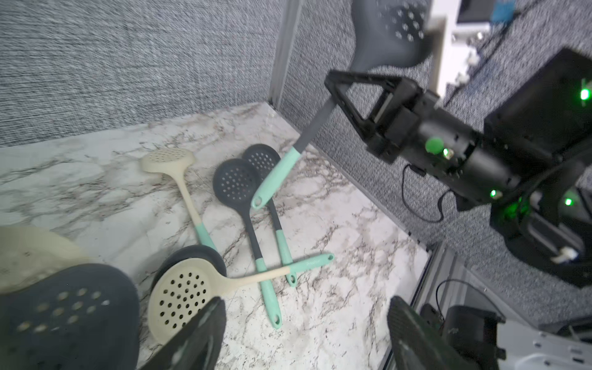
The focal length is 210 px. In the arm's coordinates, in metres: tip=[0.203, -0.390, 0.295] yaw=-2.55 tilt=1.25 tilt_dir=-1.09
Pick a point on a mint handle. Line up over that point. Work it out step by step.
Mint handle: pixel (205, 236)
Spot straight below the gripper: (236, 367)
Offset right in the image ≈ -0.091 m
Offset up in the image ≈ 0.166 m
Image right, in the arm's axes = (cos(yaw), sin(yaw)) = (cos(-2.55), sin(-2.55)) = (-0.830, -0.558)
Image up, in the arm's axes = (-sin(yaw), cos(yaw)) = (0.558, -0.830)
Move = offset right × image right + offset up × image up = -0.091 × (-0.830, -0.558) + 0.166 × (0.558, -0.830) = (0.168, -0.087) m
Target = tip + move = (0.203, -0.390) + (0.168, -0.087) = (0.371, -0.477) m
Distance to move = √(0.168² + (-0.087)²) = 0.189 m
Lined up before the move (within 0.02 m)? 0.189 ≥ 0.02, so no
